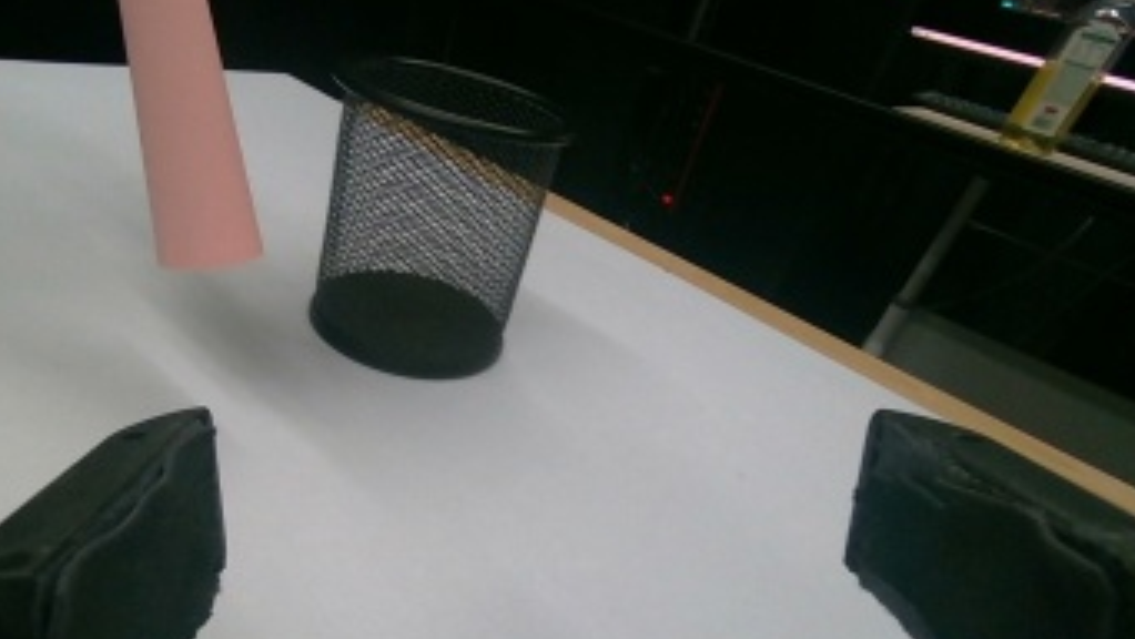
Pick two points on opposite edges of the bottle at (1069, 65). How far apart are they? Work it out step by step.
Physical size ≈ 7.3 cm
Opposite edges: (1051, 54), (1099, 84)
Size in pixels = √((1099 − 1051)² + (84 − 54)²) = 57 px
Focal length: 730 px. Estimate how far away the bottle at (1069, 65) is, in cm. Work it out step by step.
Depth = focal length × physical size / size in pixels = 730 × 7.3 / 57 = 93.5 cm
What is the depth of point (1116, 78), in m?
1.253
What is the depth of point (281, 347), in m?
0.276
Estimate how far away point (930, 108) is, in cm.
127.4
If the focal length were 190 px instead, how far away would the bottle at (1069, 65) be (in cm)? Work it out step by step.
Depth = focal length × physical size / size in pixels = 190 × 7.3 / 57 = 24.3 cm
